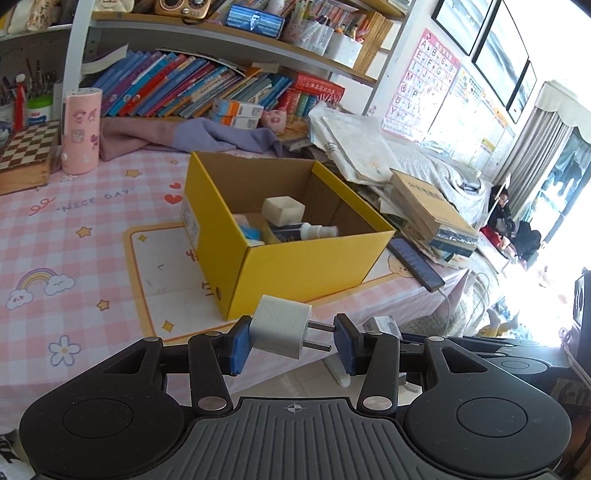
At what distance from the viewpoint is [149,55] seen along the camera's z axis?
1.792 ft

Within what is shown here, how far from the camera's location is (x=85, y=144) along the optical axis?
1.313 ft

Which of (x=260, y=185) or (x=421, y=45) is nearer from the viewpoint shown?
(x=260, y=185)

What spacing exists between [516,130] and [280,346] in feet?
12.282

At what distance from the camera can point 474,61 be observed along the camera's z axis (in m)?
1.348

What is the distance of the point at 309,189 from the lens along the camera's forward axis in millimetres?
534

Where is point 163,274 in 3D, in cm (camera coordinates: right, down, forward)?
(-17.1, 4.3, 33.4)

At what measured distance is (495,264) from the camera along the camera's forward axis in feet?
5.620

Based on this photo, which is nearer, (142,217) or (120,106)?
(142,217)

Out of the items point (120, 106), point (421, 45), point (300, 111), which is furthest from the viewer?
point (421, 45)

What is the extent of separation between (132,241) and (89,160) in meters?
0.245

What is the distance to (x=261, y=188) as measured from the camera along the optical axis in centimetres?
48.6

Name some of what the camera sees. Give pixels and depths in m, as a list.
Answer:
- yellow box (280,234): 0.405 m
- small white cube-shaped box (283,210): 0.400 m
- spray bottle (314,230): 0.400 m
- white charger plug (281,327): 0.132 m

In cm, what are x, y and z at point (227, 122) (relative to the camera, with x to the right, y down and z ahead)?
(-19.2, -33.7, 74.2)

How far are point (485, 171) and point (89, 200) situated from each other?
11.064 ft

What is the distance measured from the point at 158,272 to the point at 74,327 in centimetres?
13.5

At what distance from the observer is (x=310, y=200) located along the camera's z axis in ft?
1.745

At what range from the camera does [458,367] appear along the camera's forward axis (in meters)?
0.076
